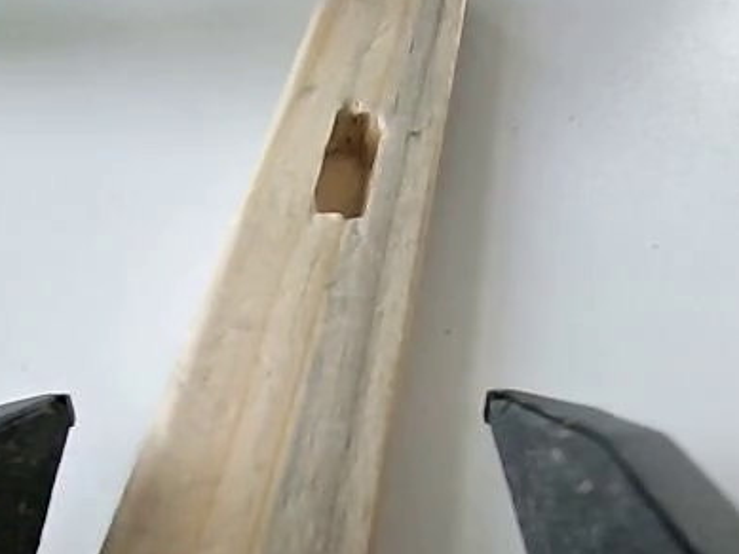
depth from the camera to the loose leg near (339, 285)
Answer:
11.3 centimetres
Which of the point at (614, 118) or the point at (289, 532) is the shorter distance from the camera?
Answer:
the point at (289, 532)
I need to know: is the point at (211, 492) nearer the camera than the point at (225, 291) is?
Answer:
yes
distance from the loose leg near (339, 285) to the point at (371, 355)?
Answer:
1.6 centimetres
